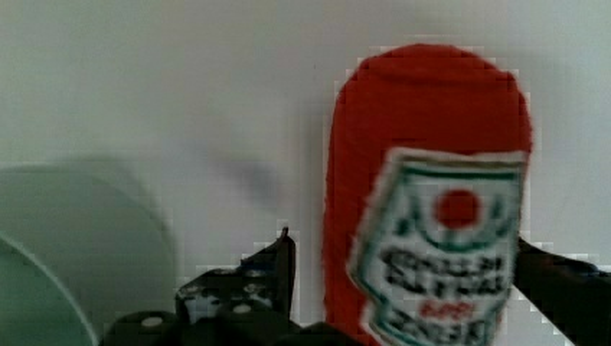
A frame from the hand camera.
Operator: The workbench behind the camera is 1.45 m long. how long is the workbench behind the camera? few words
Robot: 1.45 m long
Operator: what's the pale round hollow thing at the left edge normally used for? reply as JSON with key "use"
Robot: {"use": "looks like a cup, so holding drinks or small items"}
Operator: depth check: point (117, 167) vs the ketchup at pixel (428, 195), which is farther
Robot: point (117, 167)
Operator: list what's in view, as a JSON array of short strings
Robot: ["red packet with a white and green label", "pale round cup-like object", "black gripper fingers", "light tabletop"]
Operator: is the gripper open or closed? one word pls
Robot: Open
